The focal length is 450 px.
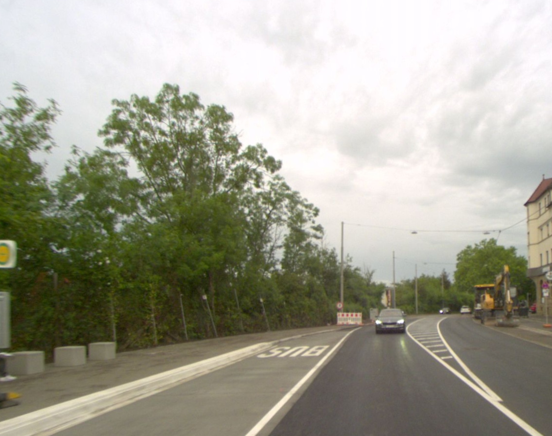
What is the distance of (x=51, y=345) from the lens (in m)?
14.3

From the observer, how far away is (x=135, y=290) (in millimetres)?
18483

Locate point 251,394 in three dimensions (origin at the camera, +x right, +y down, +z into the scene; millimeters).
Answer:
(-476, 3462, 8658)

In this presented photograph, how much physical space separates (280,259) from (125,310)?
23.6 metres

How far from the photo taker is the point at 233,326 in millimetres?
24793

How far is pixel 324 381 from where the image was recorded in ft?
31.6

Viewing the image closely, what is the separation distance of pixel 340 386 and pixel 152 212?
20347mm

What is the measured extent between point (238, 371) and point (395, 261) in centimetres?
5798

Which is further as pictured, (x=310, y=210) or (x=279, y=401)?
(x=310, y=210)

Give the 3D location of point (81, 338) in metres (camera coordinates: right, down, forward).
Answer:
(-6.13, 4.02, 15.65)

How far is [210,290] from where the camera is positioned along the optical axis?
26.2m

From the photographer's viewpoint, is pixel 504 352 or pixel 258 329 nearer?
pixel 504 352

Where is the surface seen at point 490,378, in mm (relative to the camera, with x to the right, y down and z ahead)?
(4623, 3383, 8526)

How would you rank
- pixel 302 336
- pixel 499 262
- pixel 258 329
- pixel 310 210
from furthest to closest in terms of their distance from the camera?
pixel 499 262, pixel 310 210, pixel 258 329, pixel 302 336

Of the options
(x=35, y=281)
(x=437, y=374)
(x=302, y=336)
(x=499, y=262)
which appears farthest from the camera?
(x=499, y=262)

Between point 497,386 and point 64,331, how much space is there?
12.8 m

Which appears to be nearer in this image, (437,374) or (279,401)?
(279,401)

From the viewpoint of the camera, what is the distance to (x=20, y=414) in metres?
7.37

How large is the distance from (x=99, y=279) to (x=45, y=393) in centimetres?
720

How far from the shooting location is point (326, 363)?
507 inches

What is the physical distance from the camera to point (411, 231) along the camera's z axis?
118ft

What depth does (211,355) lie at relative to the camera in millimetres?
15298

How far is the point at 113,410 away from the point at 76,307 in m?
8.07
